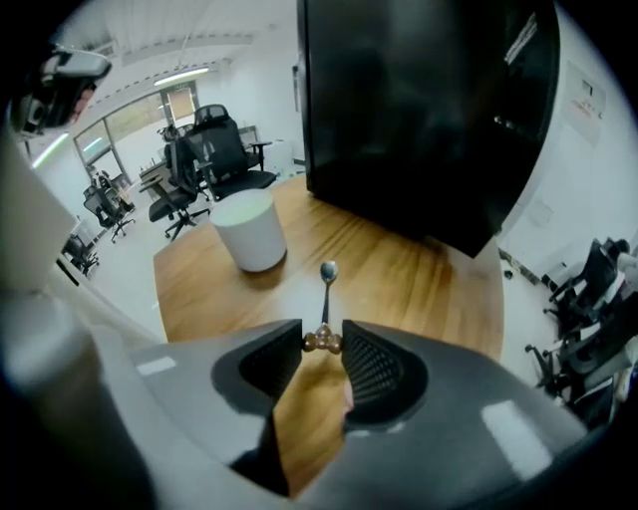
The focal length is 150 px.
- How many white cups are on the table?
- One
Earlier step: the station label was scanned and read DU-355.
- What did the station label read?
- The station label read DU-355.
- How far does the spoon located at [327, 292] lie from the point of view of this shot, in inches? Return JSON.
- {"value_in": 7.2}
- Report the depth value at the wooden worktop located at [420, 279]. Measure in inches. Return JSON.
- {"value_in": 7.6}
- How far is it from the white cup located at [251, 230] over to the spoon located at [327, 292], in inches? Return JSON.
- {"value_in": 4.6}
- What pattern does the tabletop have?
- Wood grain
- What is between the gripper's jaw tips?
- A small spoon
